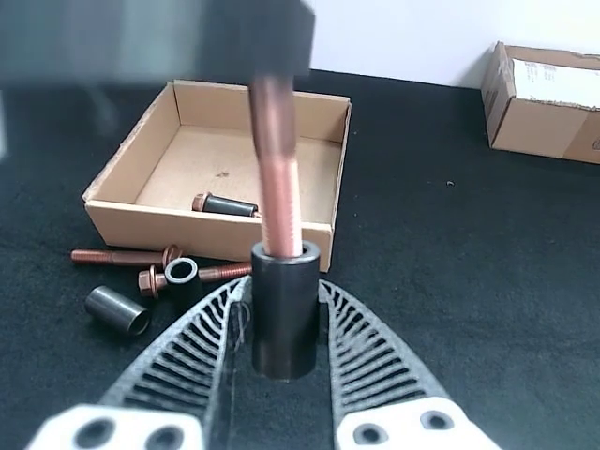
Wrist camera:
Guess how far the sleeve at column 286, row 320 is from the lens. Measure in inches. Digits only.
4.6
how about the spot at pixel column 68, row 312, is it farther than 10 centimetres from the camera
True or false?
True.
